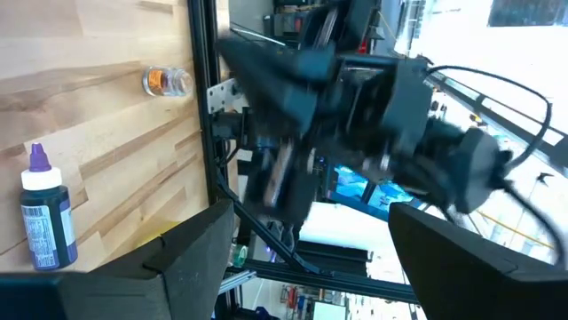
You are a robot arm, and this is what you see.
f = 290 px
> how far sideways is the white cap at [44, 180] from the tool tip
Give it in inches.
9.0 in left
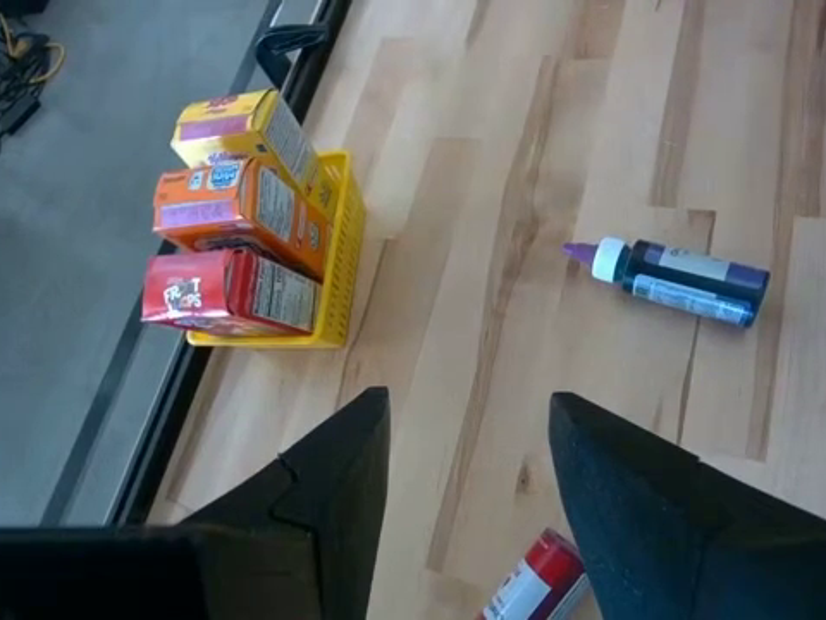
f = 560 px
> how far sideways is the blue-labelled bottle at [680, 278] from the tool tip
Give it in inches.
5.6 in right
